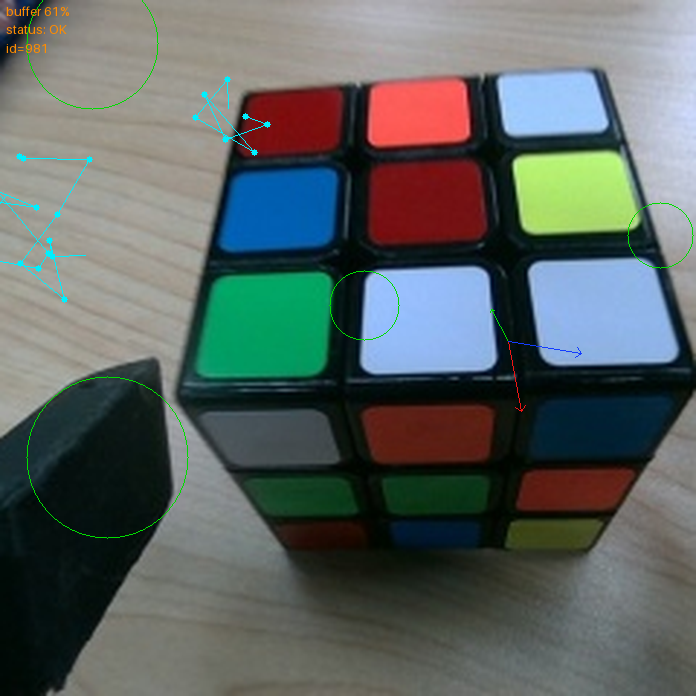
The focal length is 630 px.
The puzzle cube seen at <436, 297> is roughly 5.3 cm across.
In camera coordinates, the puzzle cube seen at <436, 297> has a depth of 7.1 cm.
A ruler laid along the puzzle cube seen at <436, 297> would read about 7.6 cm.
